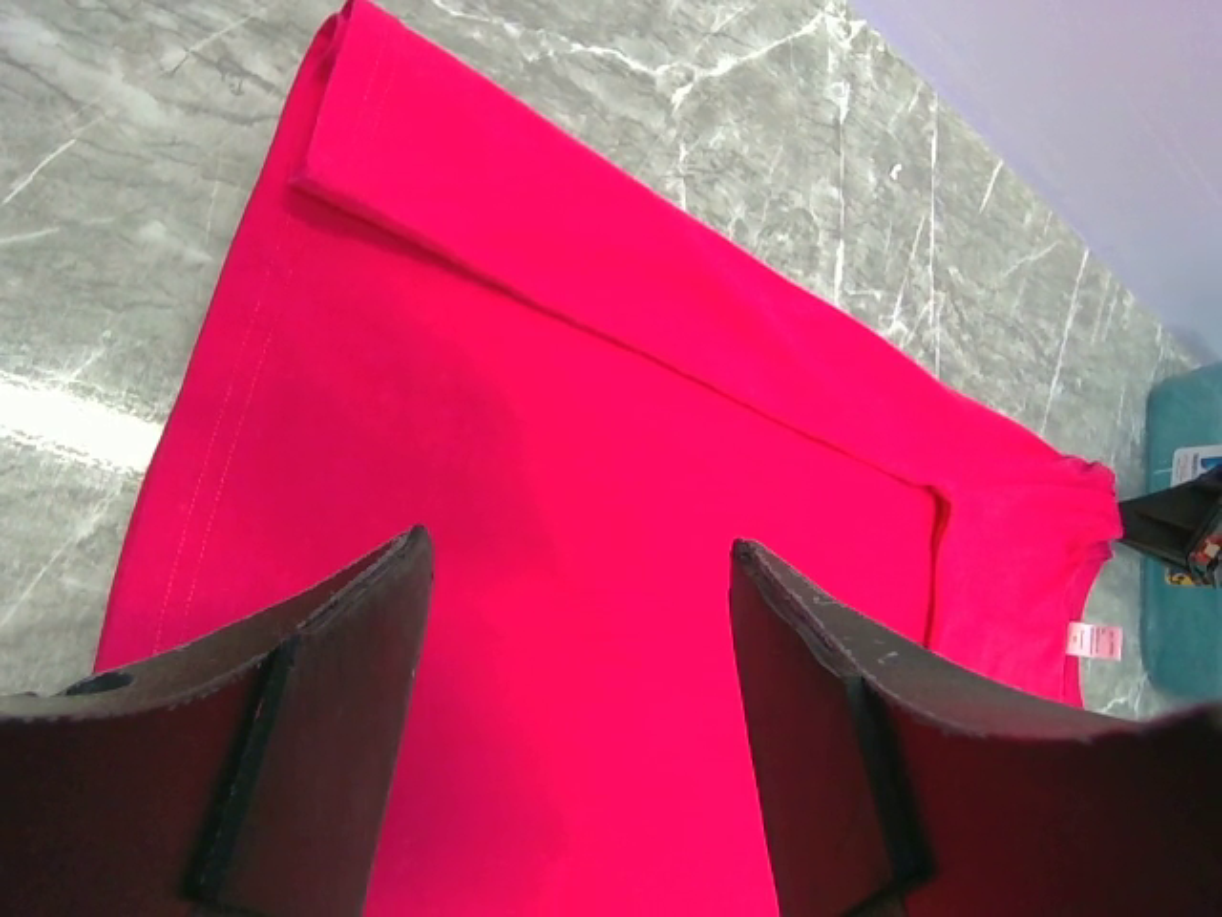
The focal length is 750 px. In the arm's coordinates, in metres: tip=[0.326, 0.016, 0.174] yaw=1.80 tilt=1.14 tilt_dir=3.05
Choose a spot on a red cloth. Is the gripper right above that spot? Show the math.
Red cloth: pixel (468, 335)
Spot straight below the gripper: (351, 564)
Error right in the image ≈ 0.041 m
Error up in the image ≈ 0.097 m
Image right, in the arm's axes = (cos(yaw), sin(yaw)) = (cos(1.80), sin(1.80)) = (-0.227, 0.974)
Image up, in the arm's axes = (-sin(yaw), cos(yaw)) = (-0.974, -0.227)
Move = error right × image right + error up × image up = 0.041 × (-0.227, 0.974) + 0.097 × (-0.974, -0.227) = (-0.104, 0.018) m
Target = tip + move = (0.326, 0.016) + (-0.104, 0.018) = (0.222, 0.034) m
Distance to move = √((-0.104)² + 0.018²) = 0.106 m
Lined up (within 0.02 m)? 0.106 ≥ 0.02, so no
